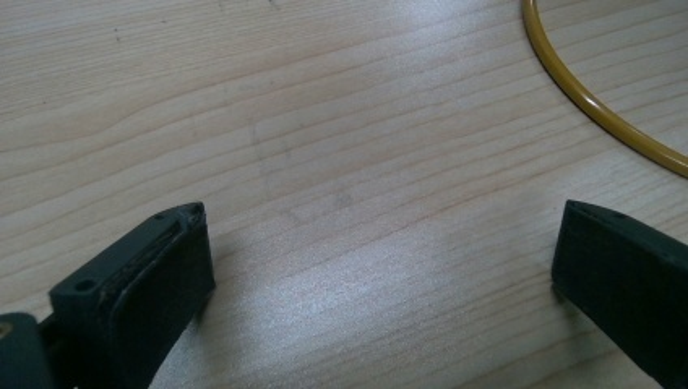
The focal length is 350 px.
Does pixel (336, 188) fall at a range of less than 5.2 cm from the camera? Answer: nope
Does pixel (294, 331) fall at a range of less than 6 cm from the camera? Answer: nope
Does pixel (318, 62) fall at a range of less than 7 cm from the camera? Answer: nope
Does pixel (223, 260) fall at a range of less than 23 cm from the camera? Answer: yep
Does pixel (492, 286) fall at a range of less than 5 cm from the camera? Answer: nope
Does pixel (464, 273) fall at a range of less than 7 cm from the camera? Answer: nope
